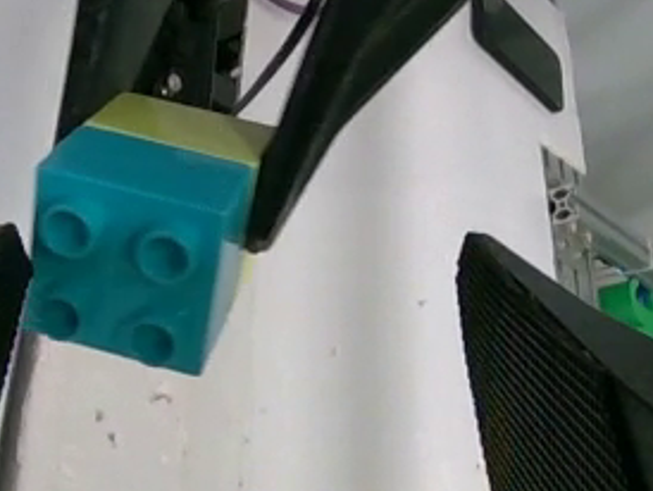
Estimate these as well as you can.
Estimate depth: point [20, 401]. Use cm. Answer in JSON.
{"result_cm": 40}
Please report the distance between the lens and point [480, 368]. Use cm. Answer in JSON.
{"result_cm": 14}
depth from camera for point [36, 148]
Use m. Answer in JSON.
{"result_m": 0.44}
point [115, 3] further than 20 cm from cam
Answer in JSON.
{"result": false}
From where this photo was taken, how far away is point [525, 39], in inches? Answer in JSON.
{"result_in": 36}
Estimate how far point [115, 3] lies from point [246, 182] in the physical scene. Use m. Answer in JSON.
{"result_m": 0.04}
